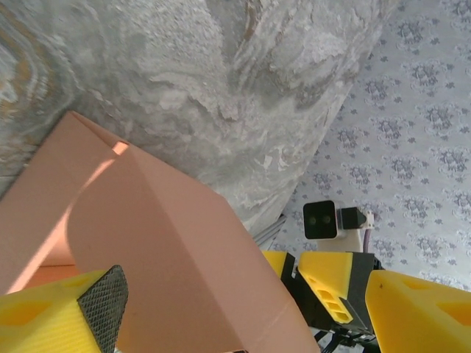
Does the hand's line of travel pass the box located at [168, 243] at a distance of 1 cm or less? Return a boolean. False
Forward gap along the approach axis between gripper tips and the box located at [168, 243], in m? 0.024 m more.
